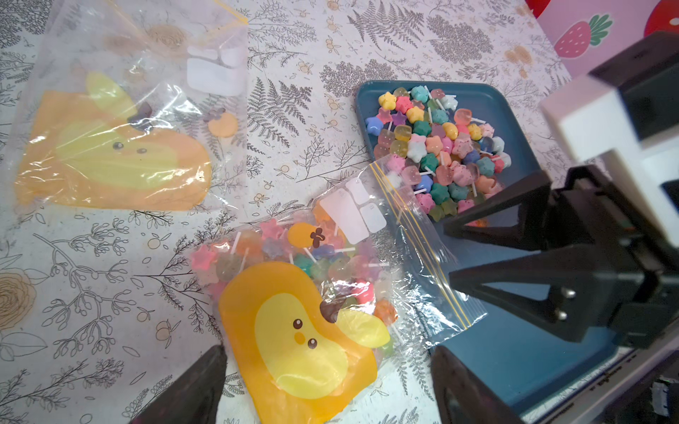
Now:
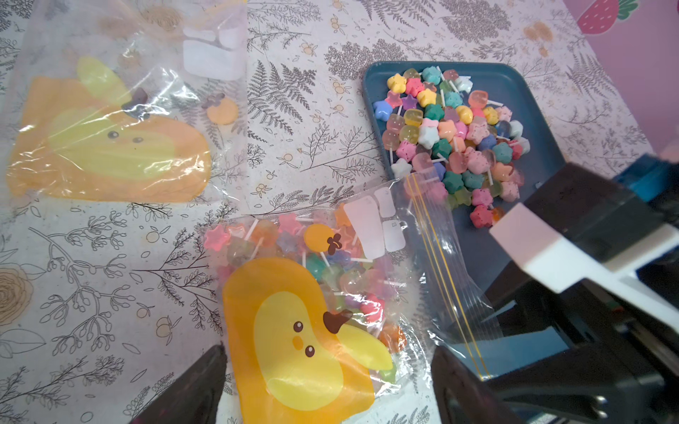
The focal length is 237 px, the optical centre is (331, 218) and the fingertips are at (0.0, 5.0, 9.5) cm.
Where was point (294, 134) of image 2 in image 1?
[290, 146]
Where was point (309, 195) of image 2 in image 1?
[304, 205]
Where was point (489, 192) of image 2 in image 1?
[473, 203]
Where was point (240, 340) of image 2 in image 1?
[241, 343]
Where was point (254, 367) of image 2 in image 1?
[260, 366]
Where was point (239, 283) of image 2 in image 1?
[235, 292]
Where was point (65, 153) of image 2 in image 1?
[72, 163]
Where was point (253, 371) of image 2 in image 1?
[259, 370]
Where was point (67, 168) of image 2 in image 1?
[73, 176]
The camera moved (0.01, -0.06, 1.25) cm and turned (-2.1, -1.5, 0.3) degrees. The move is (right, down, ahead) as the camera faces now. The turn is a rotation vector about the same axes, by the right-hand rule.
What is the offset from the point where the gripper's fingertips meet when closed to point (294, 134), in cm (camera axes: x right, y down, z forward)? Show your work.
Same point in image 1: (290, 146)
Lens distortion: small
Without the rotation = (290, 146) rotated by (2.1, 1.5, -0.3) degrees = (296, 137)
Parallax in y = 137 - 134 = 3 px, too small to triangulate
Estimated depth: about 24.6 cm
Right of the camera: about -3.9 cm
Down from the camera: about -8.3 cm
Offset = (right, down, depth) - fingertips = (-3.9, -8.3, 24.6) - (0.0, 5.0, 9.5) = (-3.9, -13.3, 15.1) cm
Would the fingertips close on that exact spot? no
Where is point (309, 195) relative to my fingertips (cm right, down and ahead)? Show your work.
Same point in image 1: (304, 205)
Lens distortion: small
Without the rotation = (304, 205) rotated by (2.1, 1.5, -0.3) degrees = (310, 196)
Parallax in x = 310 - 309 = 1 px, too small to triangulate
Estimated depth: about 23.1 cm
Right of the camera: about -2.2 cm
Down from the camera: about -2.1 cm
Offset = (right, down, depth) - fingertips = (-2.2, -2.1, 23.1) - (0.0, 5.0, 9.5) = (-2.2, -7.1, 13.6) cm
Would the fingertips close on that exact spot? no
